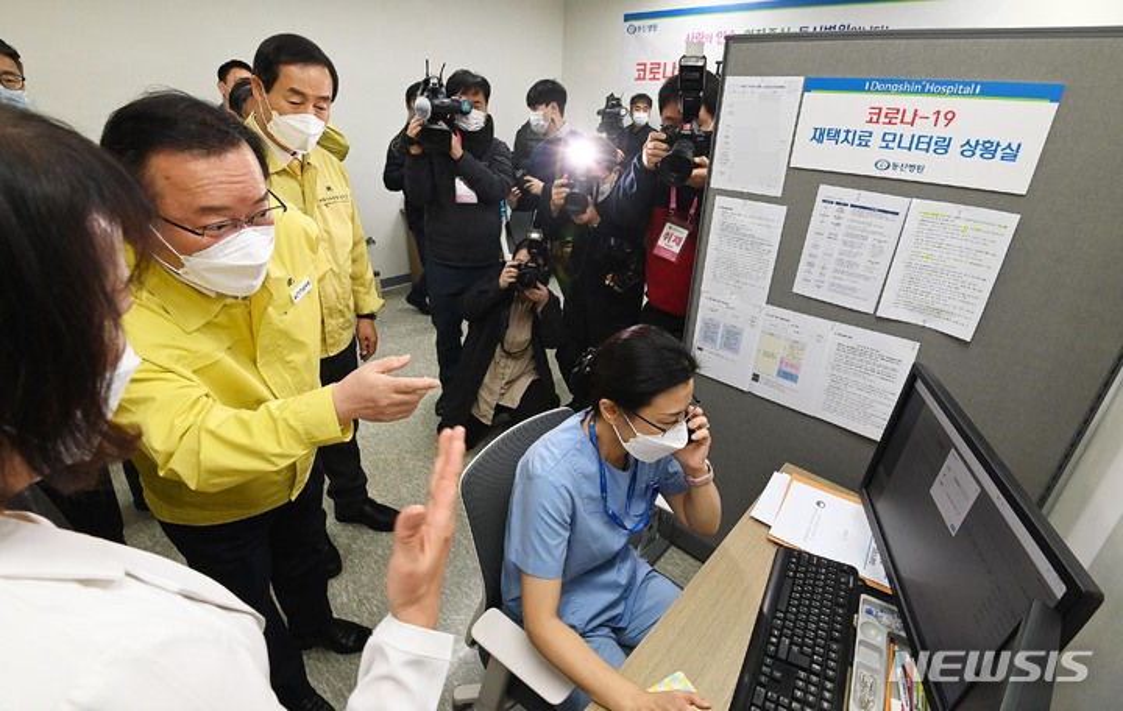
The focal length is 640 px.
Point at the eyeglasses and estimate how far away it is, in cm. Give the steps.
Pixel: (234, 223)
Endpoints: (166, 222), (287, 211)
Size in pixels = sqrt((287 - 166)^2 + (222 - 211)^2) = 121 px
Real size: about 16.1 cm
Depth = focal length * real size / size in pixels = 640 * 16.1 / 121 = 85.2 cm
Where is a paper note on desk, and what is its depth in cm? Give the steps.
Pixel: (828, 529)
Endpoints: (785, 498), (888, 579)
Size in pixels = sqrt((888 - 785)^2 + (579 - 498)^2) = 131 px
Real size: about 21.9 cm
Depth = focal length * real size / size in pixels = 640 * 21.9 / 131 = 107.0 cm
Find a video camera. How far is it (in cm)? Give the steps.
Pixel: (690, 128)
Endpoints: (677, 184), (696, 55)
Size in pixels = sqrt((696 - 677)^2 + (184 - 55)^2) = 130 px
Real size: about 27.5 cm
Depth = focal length * real size / size in pixels = 640 * 27.5 / 130 = 135.4 cm
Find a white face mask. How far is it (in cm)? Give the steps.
Pixel: (228, 262)
Endpoints: (169, 270), (272, 253)
Size in pixels = sqrt((272 - 169)^2 + (270 - 253)^2) = 104 px
Real size: about 13.9 cm
Depth = focal length * real size / size in pixels = 640 * 13.9 / 104 = 85.5 cm
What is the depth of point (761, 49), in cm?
114.3
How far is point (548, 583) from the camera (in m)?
0.921
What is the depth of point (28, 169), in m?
0.461
